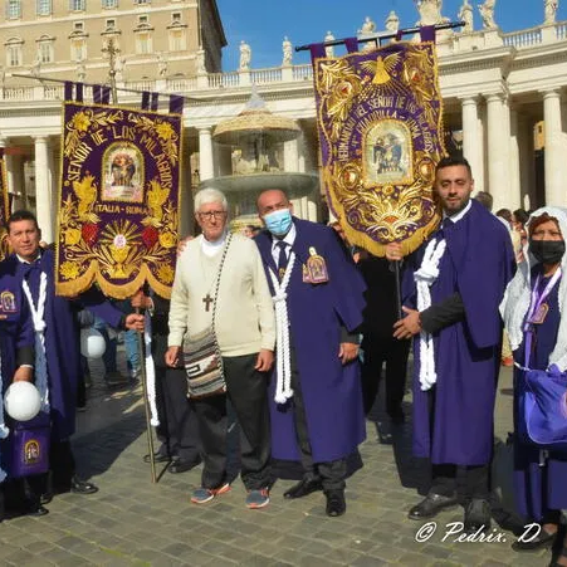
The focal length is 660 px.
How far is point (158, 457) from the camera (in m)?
6.523
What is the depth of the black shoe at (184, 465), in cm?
618.8
